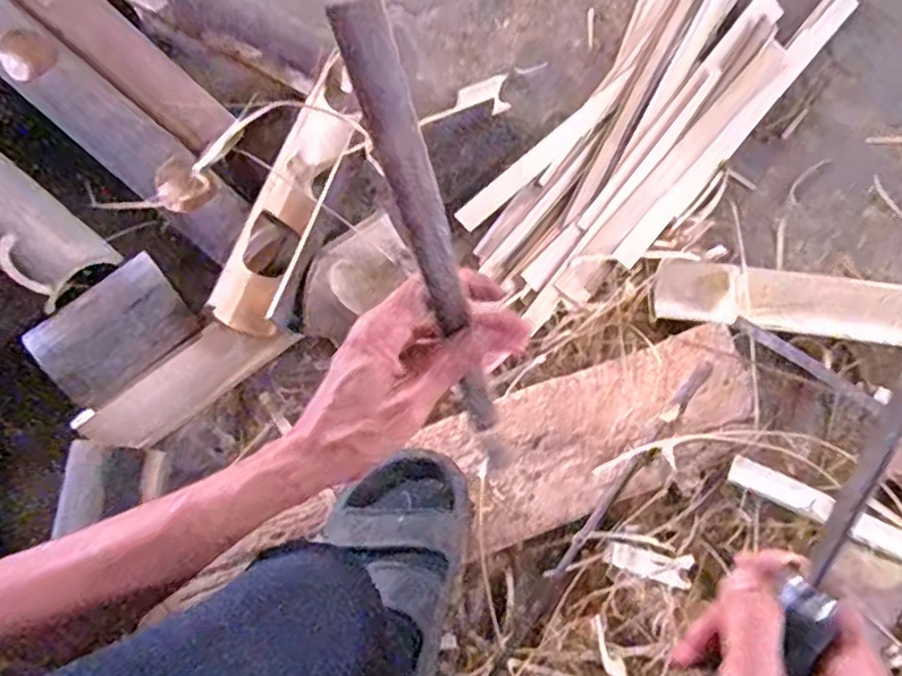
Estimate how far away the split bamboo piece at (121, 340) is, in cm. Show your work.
Endpoints: (50, 380), (175, 290)
Physical size ≈ 14.1 cm
Apparent size = sqrt((175 - 50)^2 + (380 - 290)^2) = 154 px
Focal length ≈ 710 px
Depth = focal length * physical size / apparent size = 710 * 14.1 / 154 = 65.0 cm
